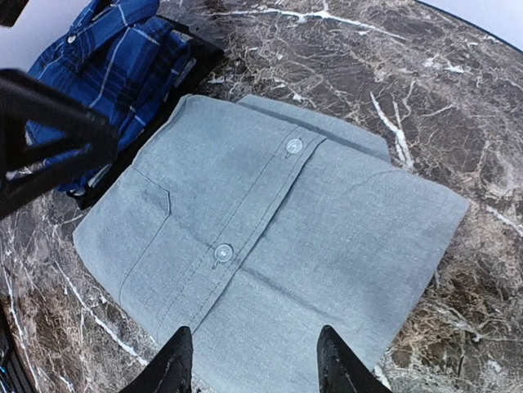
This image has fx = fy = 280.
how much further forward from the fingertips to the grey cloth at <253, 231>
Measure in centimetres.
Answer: 9.4 cm
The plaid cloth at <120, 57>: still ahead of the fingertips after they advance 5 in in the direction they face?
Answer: yep
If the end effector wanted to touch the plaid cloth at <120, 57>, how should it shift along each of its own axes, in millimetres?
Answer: left: 135 mm; up: 112 mm; forward: 209 mm
